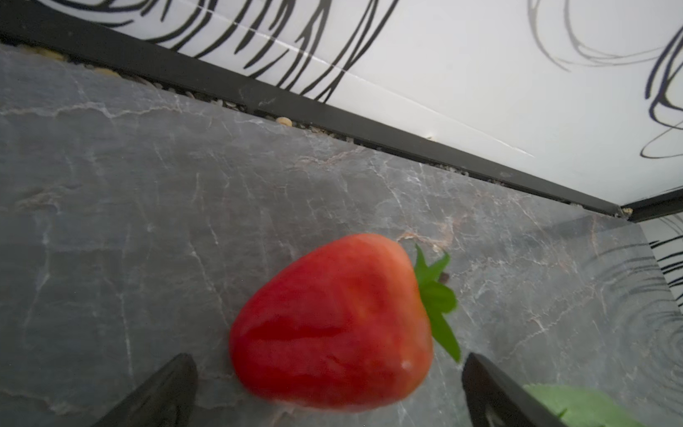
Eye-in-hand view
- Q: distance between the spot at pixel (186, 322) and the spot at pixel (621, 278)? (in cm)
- Approx. 48 cm
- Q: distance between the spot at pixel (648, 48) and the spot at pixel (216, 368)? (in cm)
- Approx. 33 cm
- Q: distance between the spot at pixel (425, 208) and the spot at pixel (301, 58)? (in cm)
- Approx. 13 cm
